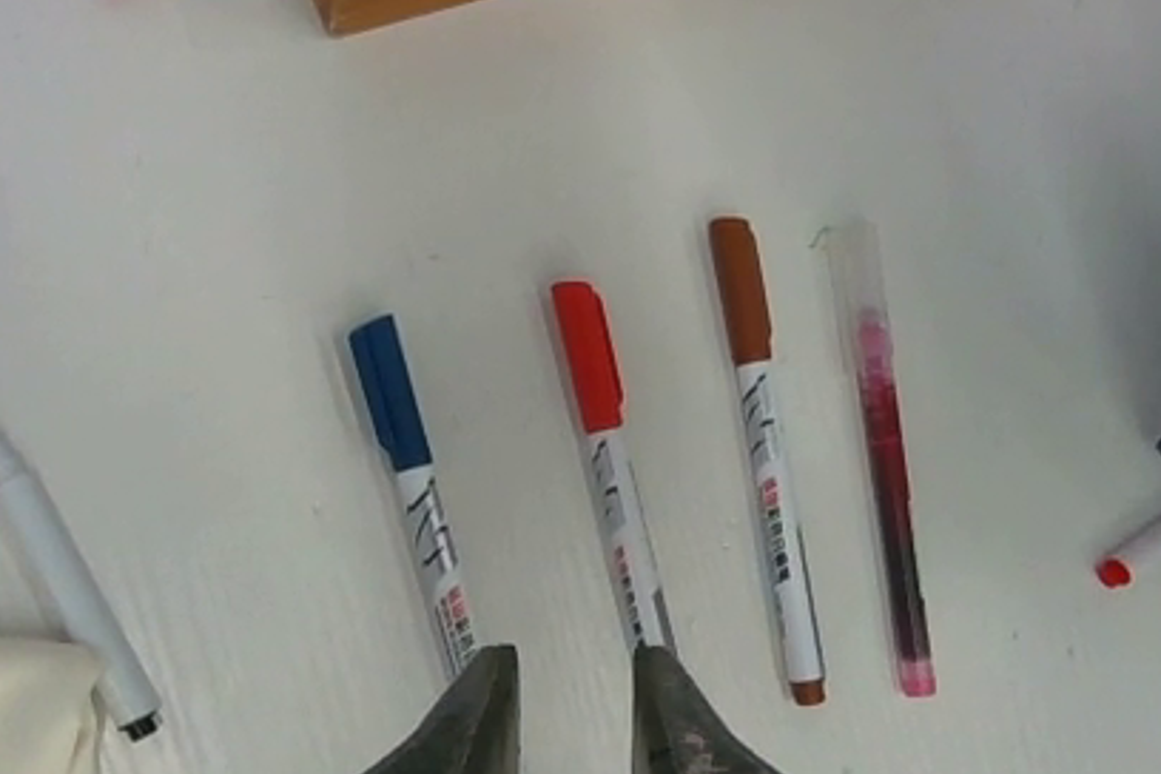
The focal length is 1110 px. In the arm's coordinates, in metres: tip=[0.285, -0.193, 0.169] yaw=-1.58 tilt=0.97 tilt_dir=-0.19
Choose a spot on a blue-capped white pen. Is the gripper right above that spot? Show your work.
Blue-capped white pen: at (379, 357)
Spot straight below the gripper: (441, 634)
Error right in the image ≈ -0.017 m
Error up in the image ≈ 0.072 m
Image right, in the arm's axes = (cos(yaw), sin(yaw)) = (cos(-1.58), sin(-1.58)) = (-0.009, -1.000)
Image up, in the arm's axes = (-sin(yaw), cos(yaw)) = (1.000, -0.009)
Move = error right × image right + error up × image up = -0.017 × (-0.009, -1.000) + 0.072 × (1.000, -0.009) = (0.072, 0.016) m
Goal = tip + move = (0.285, -0.193) + (0.072, 0.016) = (0.357, -0.177) m
Distance to move = √(0.072² + 0.016²) = 0.074 m
Lined up (within 0.02 m)? 0.074 ≥ 0.02, so no
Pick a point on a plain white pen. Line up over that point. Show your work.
Plain white pen: at (32, 513)
Spot straight below the gripper: (441, 634)
Error right in the image ≈ -0.100 m
Error up in the image ≈ 0.031 m
Image right, in the arm's axes = (cos(yaw), sin(yaw)) = (cos(-1.58), sin(-1.58)) = (-0.009, -1.000)
Image up, in the arm's axes = (-sin(yaw), cos(yaw)) = (1.000, -0.009)
Move = error right × image right + error up × image up = -0.100 × (-0.009, -1.000) + 0.031 × (1.000, -0.009) = (0.032, 0.100) m
Goal = tip + move = (0.285, -0.193) + (0.032, 0.100) = (0.317, -0.093) m
Distance to move = √(0.032² + 0.100²) = 0.105 m
Lined up to begin with (within 0.02 m)? 0.105 ≥ 0.02, so no
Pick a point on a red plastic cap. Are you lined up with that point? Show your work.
Red plastic cap: at (576, 300)
Spot straight below the gripper: (441, 634)
Error right in the image ≈ 0.036 m
Error up in the image ≈ 0.089 m
Image right, in the arm's axes = (cos(yaw), sin(yaw)) = (cos(-1.58), sin(-1.58)) = (-0.009, -1.000)
Image up, in the arm's axes = (-sin(yaw), cos(yaw)) = (1.000, -0.009)
Move = error right × image right + error up × image up = 0.036 × (-0.009, -1.000) + 0.089 × (1.000, -0.009) = (0.089, -0.037) m
Goal = tip + move = (0.285, -0.193) + (0.089, -0.037) = (0.374, -0.230) m
Distance to move = √(0.089² + (-0.037)²) = 0.096 m
Lined up (within 0.02 m)? 0.096 ≥ 0.02, so no
